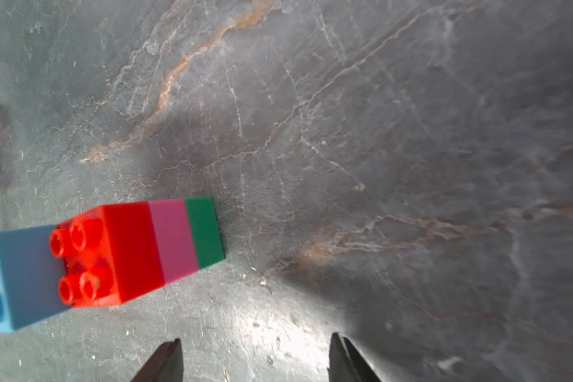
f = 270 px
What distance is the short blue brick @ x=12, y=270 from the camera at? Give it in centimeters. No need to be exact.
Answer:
9
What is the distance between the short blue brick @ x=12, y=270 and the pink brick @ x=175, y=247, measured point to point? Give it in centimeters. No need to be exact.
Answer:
5
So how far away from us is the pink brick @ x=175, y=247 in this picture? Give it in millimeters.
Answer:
111
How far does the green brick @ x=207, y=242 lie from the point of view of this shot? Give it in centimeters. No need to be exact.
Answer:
13
